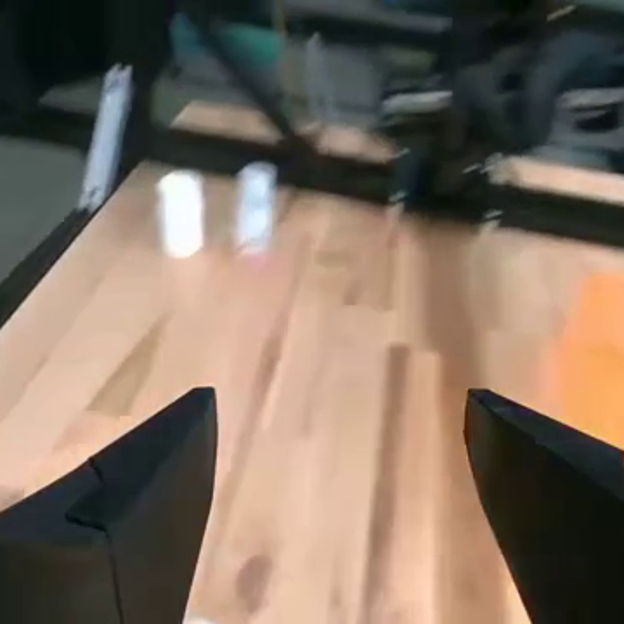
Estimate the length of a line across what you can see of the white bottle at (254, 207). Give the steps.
Physical size ≈ 9.3 cm
Edge pixels: (251, 252), (258, 161)
Apparent size = √((258 − 251)² + (252 − 161)²) = 91 px
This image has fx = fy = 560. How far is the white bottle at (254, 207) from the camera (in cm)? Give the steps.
Distance = focal length × physical size / apparent size = 560 × 9.3 / 91 = 57.2 cm
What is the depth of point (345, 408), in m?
0.433
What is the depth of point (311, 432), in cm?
41.3
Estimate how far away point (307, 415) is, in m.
0.425
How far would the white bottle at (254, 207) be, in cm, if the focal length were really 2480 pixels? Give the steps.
Distance = focal length × physical size / apparent size = 2480 × 9.3 / 91 = 253.5 cm
